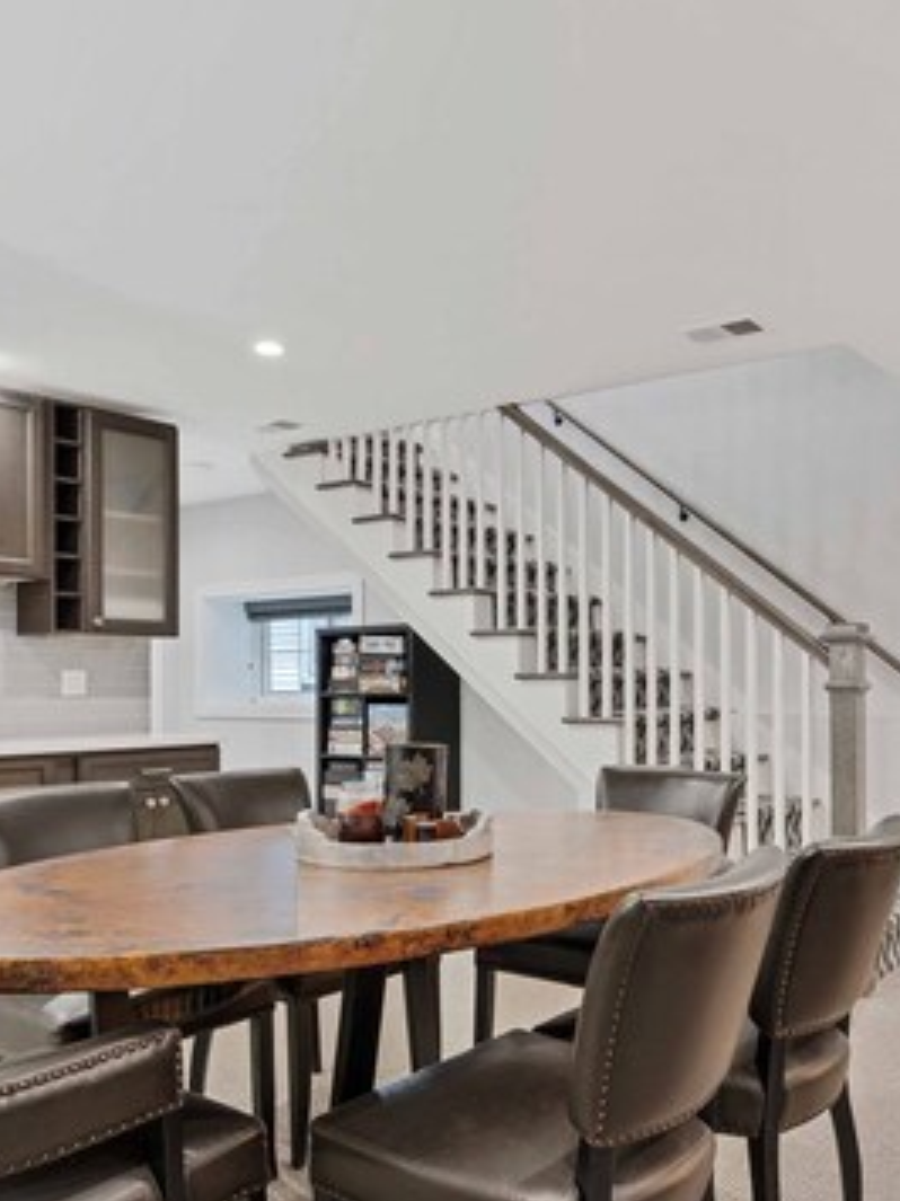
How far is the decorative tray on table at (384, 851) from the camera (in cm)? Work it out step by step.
Edges: (294, 842), (493, 840)
Actual size ~ 38.8 cm
Size in the image = sqrt((493 - 294)**2 + (842 - 840)**2) = 199 px
Focal length ~ 1080 px
Distance from the camera = focal length * actual size / size in the image = 1080 * 38.8 / 199 = 210.6 cm
